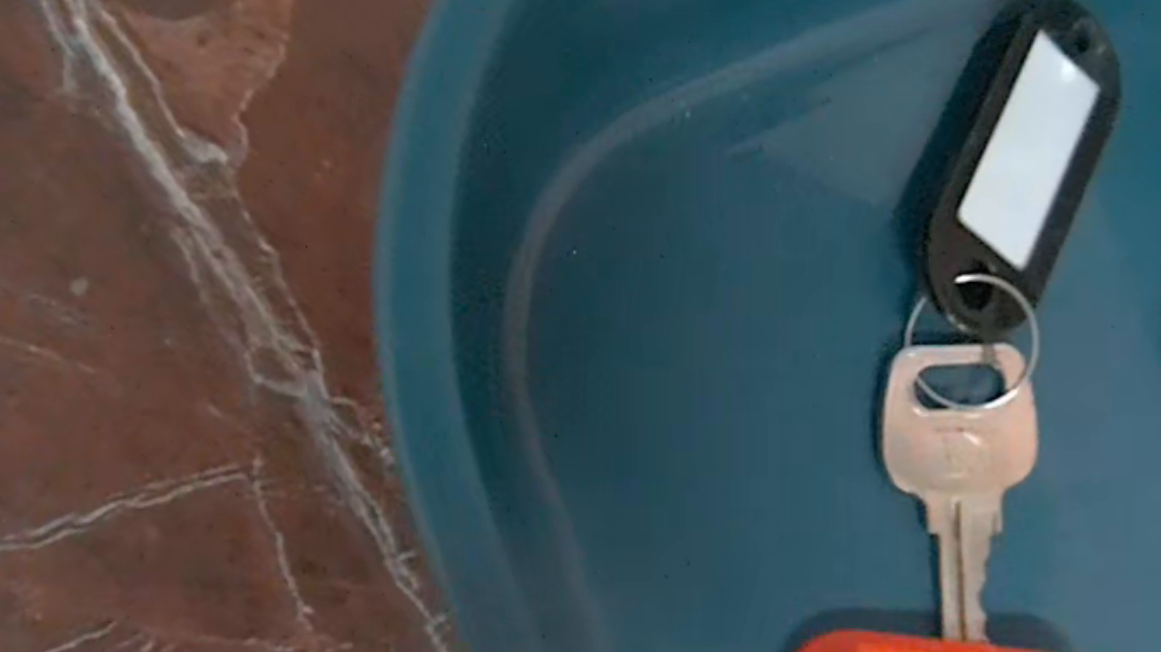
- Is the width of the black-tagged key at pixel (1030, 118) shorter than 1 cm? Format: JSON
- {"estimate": false}
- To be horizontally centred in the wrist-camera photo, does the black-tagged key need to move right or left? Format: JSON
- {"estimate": "left"}
